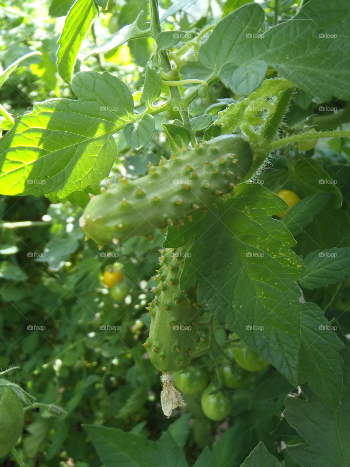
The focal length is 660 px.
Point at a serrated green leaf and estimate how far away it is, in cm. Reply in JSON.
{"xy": [250, 275], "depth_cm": 34.5}
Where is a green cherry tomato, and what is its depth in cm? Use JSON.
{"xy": [248, 358], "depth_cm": 45.2}
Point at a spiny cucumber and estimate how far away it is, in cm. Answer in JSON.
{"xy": [168, 190], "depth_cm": 32.1}
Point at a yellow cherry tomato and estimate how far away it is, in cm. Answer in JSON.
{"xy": [288, 200], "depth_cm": 43.2}
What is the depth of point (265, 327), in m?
0.336
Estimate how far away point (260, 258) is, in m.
0.345
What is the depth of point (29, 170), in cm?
35.9
